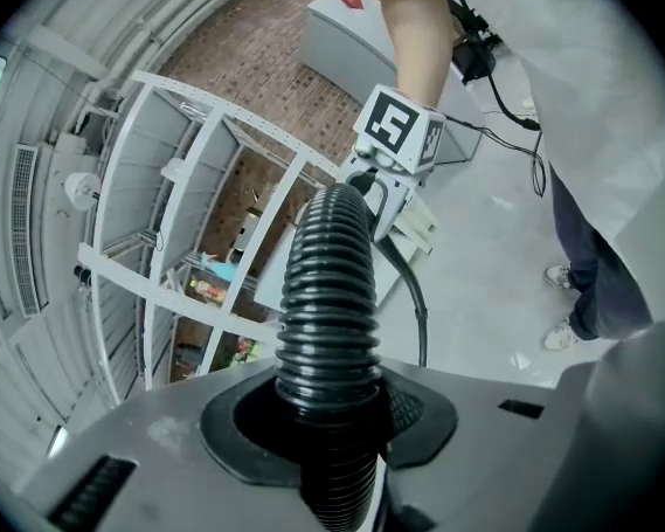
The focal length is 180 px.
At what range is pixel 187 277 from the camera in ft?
3.926

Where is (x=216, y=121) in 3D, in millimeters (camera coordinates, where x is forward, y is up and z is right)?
(528, 605, -470)

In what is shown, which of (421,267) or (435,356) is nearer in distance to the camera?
(435,356)

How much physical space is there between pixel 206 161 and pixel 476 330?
155.8 centimetres

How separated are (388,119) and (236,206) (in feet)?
4.479

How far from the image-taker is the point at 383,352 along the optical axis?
109.1cm

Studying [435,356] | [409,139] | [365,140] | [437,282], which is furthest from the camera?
[437,282]

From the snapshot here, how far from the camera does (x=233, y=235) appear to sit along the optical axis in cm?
128.8

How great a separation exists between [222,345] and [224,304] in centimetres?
118.5

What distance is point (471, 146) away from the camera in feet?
3.267

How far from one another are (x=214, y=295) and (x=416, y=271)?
1254 mm

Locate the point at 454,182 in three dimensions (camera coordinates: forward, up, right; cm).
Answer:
(113.7, 63.0, 92.4)

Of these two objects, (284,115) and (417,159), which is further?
(284,115)

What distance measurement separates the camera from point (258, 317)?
1.654m

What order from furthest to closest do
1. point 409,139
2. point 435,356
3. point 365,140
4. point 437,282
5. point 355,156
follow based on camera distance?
point 437,282 → point 435,356 → point 355,156 → point 365,140 → point 409,139

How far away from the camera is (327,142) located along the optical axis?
1.254m

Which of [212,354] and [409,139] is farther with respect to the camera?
[212,354]

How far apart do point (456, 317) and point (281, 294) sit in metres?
0.947

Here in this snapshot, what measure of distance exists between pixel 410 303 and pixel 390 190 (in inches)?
40.36

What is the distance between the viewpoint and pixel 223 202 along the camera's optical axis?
46.48 inches

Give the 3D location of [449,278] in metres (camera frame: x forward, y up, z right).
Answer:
(0.939, -0.073, 0.685)

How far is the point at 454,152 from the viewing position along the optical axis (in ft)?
3.586

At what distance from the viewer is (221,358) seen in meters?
1.656
